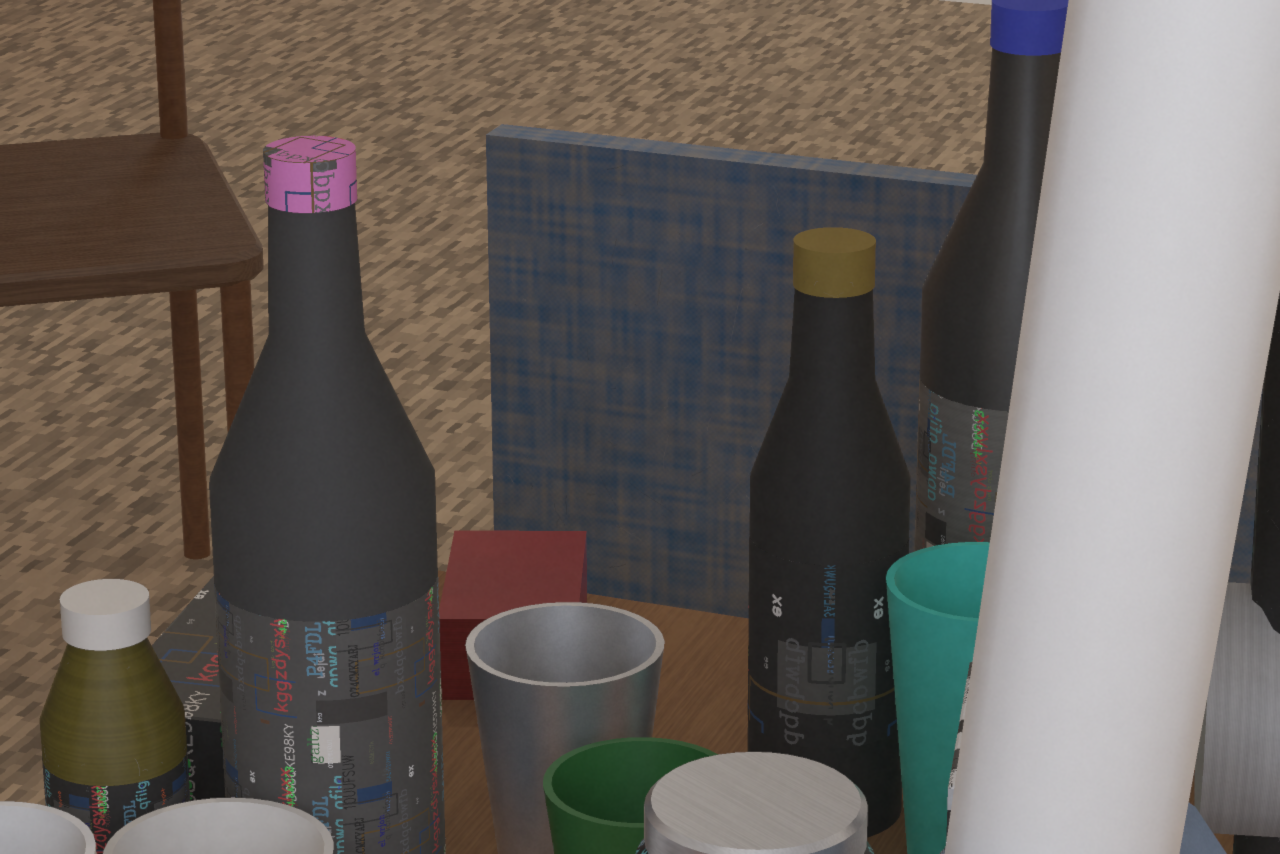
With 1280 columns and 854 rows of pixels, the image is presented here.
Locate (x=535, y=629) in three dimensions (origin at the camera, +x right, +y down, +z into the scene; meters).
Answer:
(-0.039, 0.076, 1.278)

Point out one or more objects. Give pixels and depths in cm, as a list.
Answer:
- cup [555, 711]: 121.9 cm

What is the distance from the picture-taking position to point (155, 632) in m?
3.422

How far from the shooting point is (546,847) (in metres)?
1.247

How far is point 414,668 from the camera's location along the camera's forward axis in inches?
45.25

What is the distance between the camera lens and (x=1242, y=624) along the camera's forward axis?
1.076m

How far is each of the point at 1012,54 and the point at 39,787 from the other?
201.1cm

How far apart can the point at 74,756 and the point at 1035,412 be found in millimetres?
428

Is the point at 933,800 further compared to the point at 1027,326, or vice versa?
the point at 933,800

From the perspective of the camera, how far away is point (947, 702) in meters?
1.228

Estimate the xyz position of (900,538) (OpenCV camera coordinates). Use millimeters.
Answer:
(97, 41, 1266)

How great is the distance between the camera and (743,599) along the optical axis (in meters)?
1.715

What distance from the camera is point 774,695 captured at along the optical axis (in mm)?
1283

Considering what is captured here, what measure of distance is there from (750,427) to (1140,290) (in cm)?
85.4

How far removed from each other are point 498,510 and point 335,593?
62.7cm

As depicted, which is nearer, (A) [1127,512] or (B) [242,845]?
(A) [1127,512]

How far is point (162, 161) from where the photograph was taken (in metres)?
3.354

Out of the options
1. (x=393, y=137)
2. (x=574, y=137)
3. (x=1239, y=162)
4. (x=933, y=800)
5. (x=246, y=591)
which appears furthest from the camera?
(x=393, y=137)
